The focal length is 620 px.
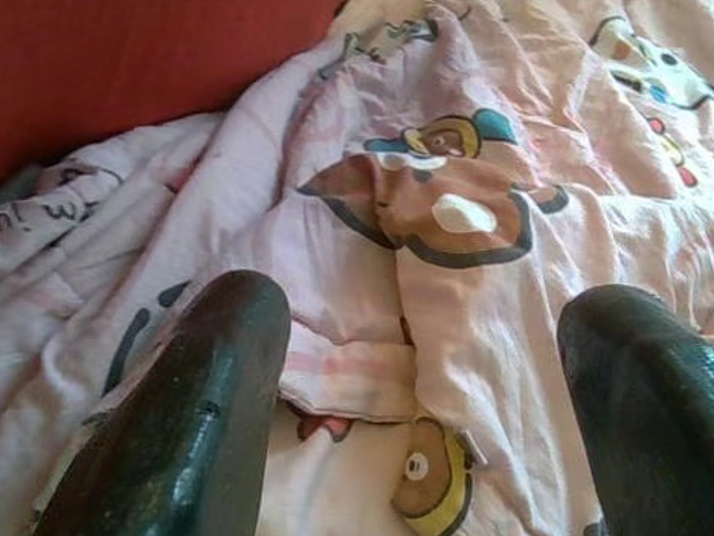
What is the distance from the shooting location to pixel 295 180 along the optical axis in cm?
44.6

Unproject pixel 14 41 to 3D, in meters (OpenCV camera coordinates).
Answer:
(-0.153, -0.101, 0.281)

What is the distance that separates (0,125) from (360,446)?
252mm

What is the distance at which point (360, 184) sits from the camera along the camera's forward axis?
0.43 m

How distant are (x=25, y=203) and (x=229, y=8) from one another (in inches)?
7.16

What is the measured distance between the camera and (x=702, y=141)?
2.291ft

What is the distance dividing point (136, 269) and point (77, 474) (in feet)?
0.98

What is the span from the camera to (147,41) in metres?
0.37

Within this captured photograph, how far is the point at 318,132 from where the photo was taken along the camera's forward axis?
1.654 ft

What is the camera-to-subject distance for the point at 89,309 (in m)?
0.33

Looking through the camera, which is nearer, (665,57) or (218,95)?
(218,95)

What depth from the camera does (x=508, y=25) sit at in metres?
0.78

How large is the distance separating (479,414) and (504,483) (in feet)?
0.12

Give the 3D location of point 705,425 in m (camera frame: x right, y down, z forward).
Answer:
(0.036, 0.016, 0.062)

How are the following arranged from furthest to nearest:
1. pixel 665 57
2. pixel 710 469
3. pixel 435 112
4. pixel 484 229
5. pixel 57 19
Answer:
1. pixel 665 57
2. pixel 435 112
3. pixel 484 229
4. pixel 57 19
5. pixel 710 469

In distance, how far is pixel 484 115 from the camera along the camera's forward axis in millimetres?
588

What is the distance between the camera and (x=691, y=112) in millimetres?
740

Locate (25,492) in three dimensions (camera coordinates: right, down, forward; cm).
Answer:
(-15.0, 10.2, 28.2)

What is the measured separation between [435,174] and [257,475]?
36.0 cm

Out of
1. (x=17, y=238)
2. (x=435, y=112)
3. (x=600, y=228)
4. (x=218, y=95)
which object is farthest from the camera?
(x=435, y=112)

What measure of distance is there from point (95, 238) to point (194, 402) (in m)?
0.32

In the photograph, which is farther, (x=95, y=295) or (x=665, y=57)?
(x=665, y=57)

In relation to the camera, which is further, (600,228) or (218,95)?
(218,95)
